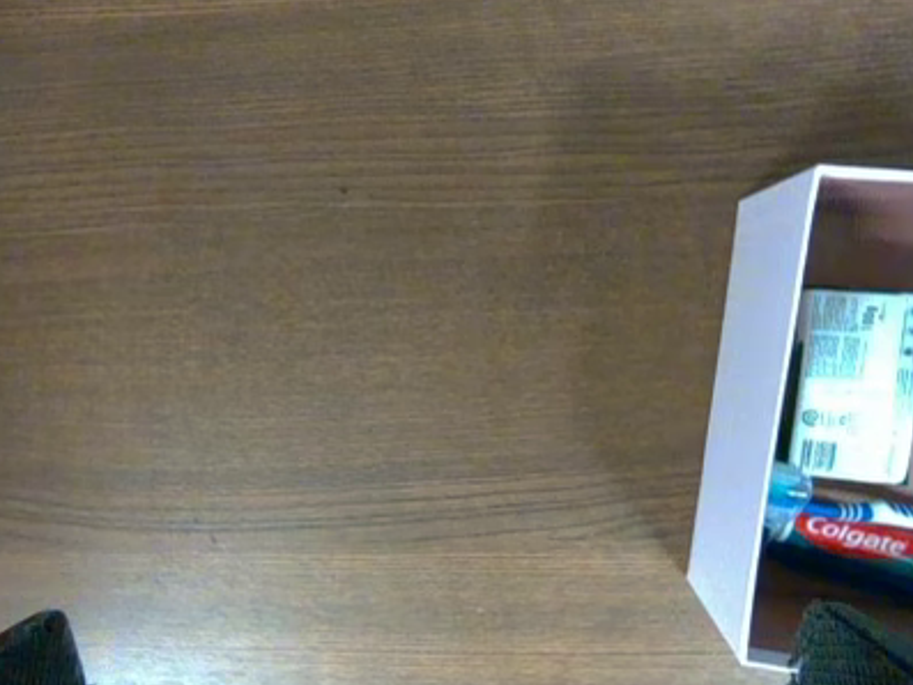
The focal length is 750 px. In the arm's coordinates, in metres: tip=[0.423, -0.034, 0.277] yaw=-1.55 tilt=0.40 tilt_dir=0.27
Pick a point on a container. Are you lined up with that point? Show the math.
Container: at (737, 408)
Spot straight below the gripper: (504, 413)
Error right in the image: about 0.102 m
Error up in the image: about 0.010 m
Image right, in the arm's axes = (cos(yaw), sin(yaw)) = (cos(-1.55), sin(-1.55)) = (0.021, -1.000)
Image up, in the arm's axes = (-sin(yaw), cos(yaw)) = (1.000, 0.021)
Move = error right * image right + error up * image up = 0.102 * (0.021, -1.000) + 0.010 * (1.000, 0.021) = (0.012, -0.102) m
Target = tip + move = (0.423, -0.034) + (0.012, -0.102) = (0.435, -0.136) m
Length of the move = sqrt(0.012^2 + (-0.102)^2) = 0.103 m
Lined up (within 0.02 m)? 0.103 >= 0.02, so no
